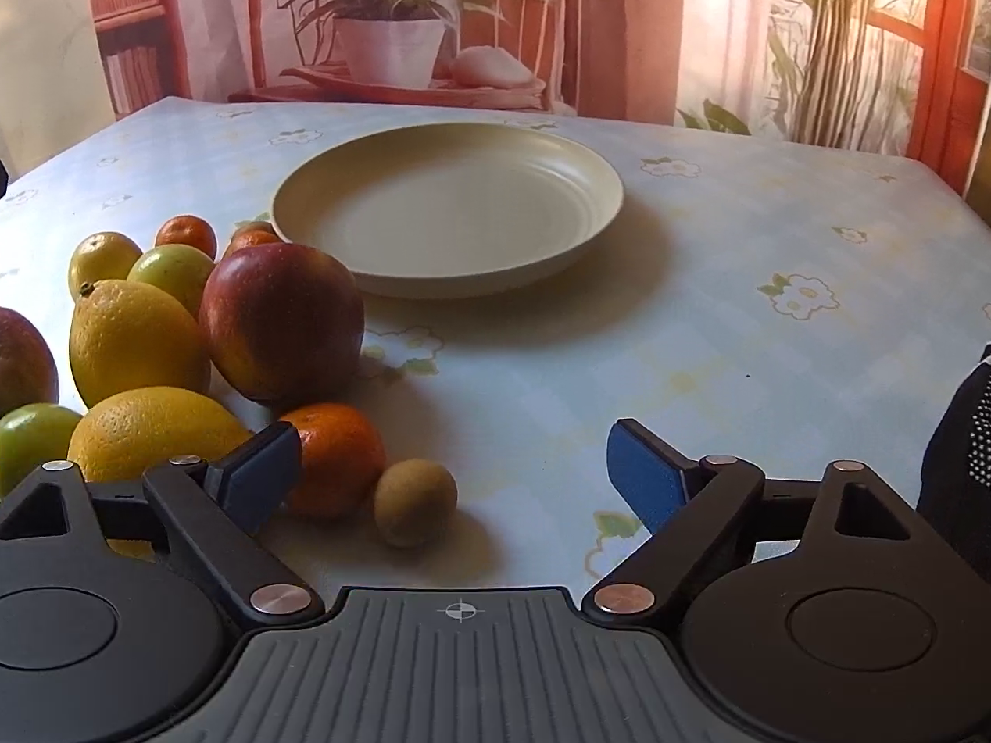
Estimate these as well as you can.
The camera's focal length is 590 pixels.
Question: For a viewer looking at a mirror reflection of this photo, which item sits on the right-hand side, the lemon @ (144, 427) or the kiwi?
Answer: The lemon.

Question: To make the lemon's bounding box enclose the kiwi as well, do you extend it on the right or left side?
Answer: Right.

